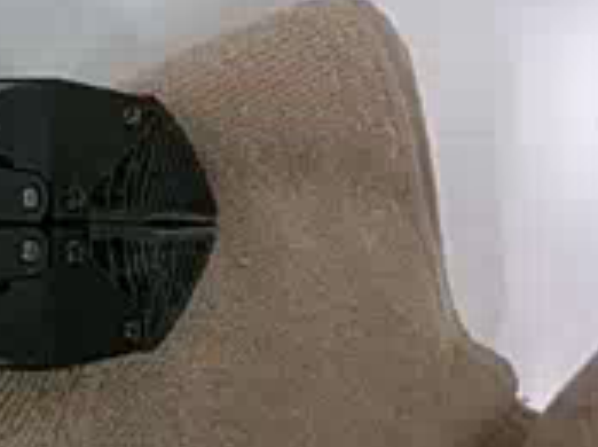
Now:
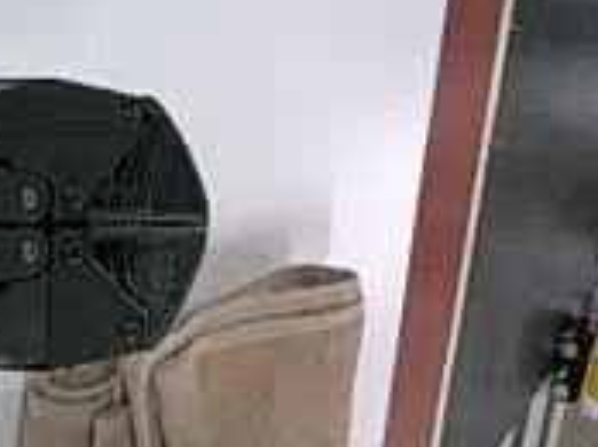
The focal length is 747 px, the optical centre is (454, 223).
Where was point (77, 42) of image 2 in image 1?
out of view
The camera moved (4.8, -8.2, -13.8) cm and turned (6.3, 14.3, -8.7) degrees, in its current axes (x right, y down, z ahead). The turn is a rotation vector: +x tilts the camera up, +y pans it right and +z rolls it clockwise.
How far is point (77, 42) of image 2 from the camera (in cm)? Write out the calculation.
In image 1: out of view, so can't triangulate
Estimated depth ≈ 27.9 cm
